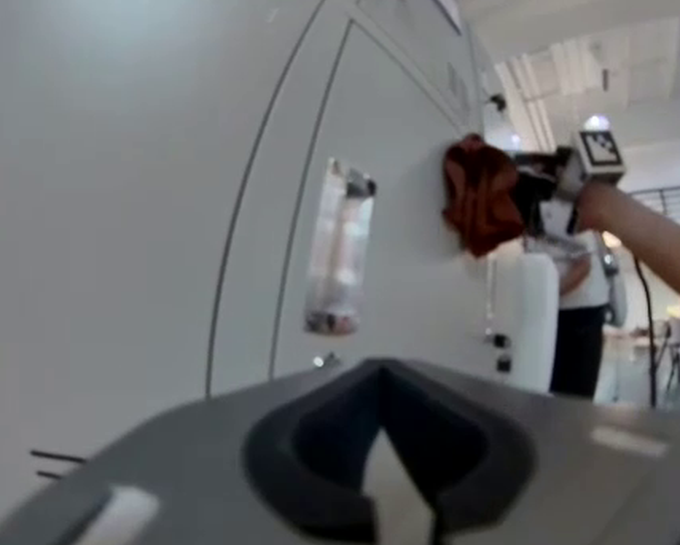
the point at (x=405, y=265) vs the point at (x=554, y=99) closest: the point at (x=405, y=265)
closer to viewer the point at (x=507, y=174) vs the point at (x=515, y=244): the point at (x=507, y=174)
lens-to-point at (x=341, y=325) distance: 152 millimeters
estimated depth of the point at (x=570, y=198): 190 millimeters
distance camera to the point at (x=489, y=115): 360 millimeters
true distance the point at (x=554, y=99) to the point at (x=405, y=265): 6377 millimeters
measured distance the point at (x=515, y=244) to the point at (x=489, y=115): 289 millimeters
